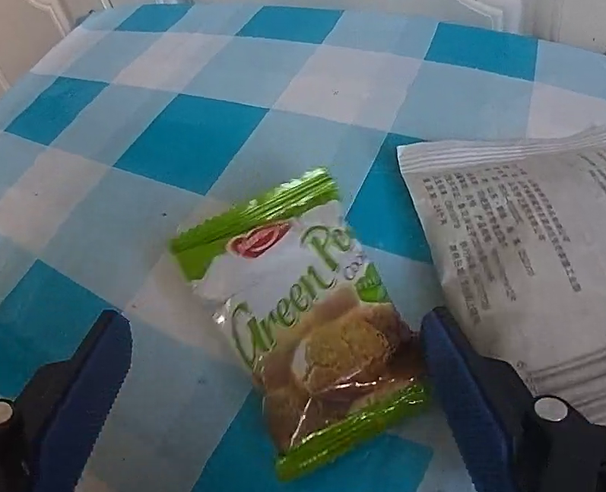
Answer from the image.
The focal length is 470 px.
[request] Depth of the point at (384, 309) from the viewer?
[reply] 12.4 centimeters
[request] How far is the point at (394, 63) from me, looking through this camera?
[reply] 21.6 centimeters
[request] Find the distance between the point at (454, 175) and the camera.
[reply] 15.7 centimeters
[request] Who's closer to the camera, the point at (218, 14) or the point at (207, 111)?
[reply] the point at (207, 111)
